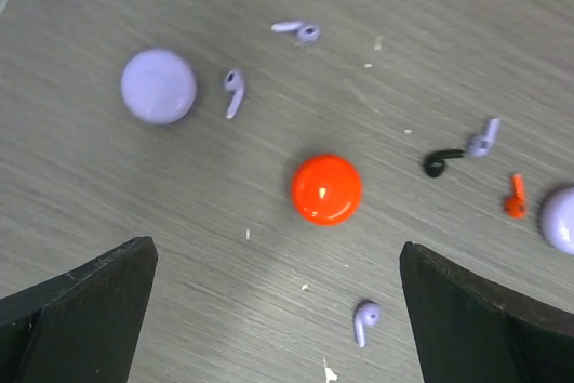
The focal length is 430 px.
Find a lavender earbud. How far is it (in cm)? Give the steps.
Position in the image: (366, 315)
Edges: (355, 338), (373, 303)
Size in the image = sqrt((373 - 355)^2 + (338 - 303)^2) = 39 px
True size: about 2.9 cm
Distance = focal length * true size / size in the image = 430 * 2.9 / 39 = 32.0 cm
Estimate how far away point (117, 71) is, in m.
0.29
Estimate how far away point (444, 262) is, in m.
0.12
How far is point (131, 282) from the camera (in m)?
0.13
